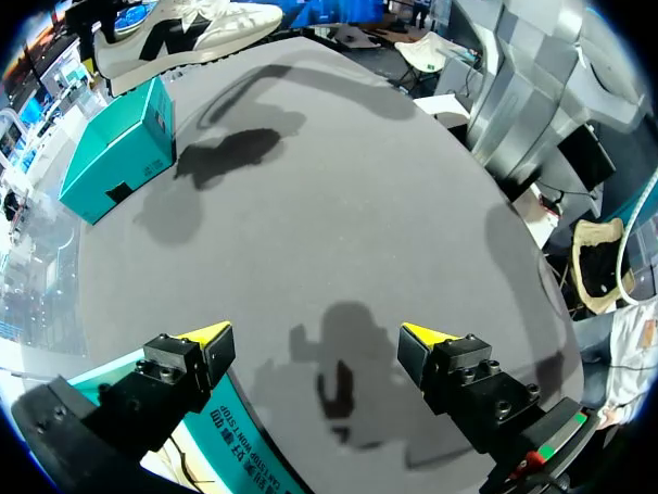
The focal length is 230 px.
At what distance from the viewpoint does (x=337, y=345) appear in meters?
0.288

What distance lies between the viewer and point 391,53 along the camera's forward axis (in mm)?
2161

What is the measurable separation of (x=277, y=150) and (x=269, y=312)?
0.982 ft

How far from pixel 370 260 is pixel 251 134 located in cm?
36.1

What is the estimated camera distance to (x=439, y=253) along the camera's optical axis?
33.6cm

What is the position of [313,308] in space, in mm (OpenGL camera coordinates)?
(-21, -85, -306)

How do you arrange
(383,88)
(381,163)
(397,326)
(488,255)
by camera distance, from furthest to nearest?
1. (383,88)
2. (381,163)
3. (488,255)
4. (397,326)

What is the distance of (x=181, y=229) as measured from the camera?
1.145 ft

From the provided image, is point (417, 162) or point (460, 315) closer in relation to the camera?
point (460, 315)

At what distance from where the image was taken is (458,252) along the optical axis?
13.27 inches

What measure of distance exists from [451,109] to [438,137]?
0.671m

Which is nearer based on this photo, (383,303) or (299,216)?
(383,303)

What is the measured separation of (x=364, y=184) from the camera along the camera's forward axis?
382 mm

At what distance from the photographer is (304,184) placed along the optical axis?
0.381 metres

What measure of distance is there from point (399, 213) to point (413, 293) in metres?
0.132

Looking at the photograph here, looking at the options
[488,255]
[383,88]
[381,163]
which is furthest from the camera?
[383,88]

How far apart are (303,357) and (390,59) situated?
124.70 inches

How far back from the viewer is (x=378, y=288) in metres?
0.317

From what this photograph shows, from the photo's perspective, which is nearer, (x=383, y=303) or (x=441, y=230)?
(x=383, y=303)

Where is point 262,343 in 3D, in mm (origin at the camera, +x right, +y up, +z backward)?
(-91, -133, -287)

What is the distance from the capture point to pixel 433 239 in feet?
1.133

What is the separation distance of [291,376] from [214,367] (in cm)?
22.5

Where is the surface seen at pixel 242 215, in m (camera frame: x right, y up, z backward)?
(-0.142, 0.052, -0.358)
